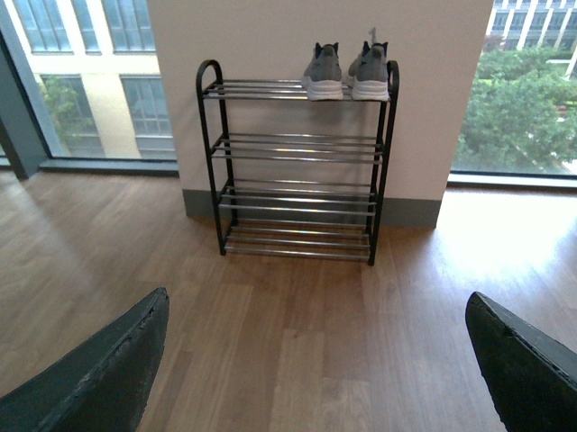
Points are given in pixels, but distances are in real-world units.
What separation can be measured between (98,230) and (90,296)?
12.88 inches

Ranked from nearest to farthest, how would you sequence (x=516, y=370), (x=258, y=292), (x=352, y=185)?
(x=516, y=370) < (x=258, y=292) < (x=352, y=185)

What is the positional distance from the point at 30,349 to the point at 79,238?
43.6 centimetres

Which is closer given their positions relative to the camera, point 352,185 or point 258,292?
point 258,292

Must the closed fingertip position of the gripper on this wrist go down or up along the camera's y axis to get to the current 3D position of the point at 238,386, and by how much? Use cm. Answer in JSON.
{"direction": "down", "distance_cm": 30.9}

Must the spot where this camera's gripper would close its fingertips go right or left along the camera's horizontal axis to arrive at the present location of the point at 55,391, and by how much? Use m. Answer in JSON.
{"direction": "left", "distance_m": 0.049}

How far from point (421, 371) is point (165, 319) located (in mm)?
757

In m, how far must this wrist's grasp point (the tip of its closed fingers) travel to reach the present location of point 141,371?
0.05

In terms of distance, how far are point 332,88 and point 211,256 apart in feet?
1.91

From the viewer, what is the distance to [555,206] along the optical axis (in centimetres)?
131.7

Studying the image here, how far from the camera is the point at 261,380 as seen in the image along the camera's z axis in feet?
2.36

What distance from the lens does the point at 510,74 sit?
1231 millimetres

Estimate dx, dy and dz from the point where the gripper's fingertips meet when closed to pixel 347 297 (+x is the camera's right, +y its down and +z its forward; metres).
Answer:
(0.141, 0.173, 0.809)

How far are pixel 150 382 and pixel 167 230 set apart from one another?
114.9cm

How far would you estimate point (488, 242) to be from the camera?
1120 mm

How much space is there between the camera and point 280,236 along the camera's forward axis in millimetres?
1158

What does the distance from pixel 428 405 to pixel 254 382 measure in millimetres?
336

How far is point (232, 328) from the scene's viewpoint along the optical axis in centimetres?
83.1

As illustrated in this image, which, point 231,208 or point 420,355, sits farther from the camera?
point 231,208

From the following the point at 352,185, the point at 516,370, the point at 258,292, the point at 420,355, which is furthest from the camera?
the point at 352,185

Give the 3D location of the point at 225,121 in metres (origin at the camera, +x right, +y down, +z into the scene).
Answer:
(-0.194, -0.305, 1.108)

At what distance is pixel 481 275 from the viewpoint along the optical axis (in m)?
0.98

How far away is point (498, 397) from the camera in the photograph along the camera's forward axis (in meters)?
0.09

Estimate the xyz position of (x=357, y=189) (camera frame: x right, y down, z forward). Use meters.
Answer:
(0.227, -0.103, 1.190)

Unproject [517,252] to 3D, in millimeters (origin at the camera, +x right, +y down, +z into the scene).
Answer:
(692, 97, 1074)

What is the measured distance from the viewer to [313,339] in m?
0.80

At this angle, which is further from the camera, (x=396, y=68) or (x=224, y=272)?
(x=224, y=272)
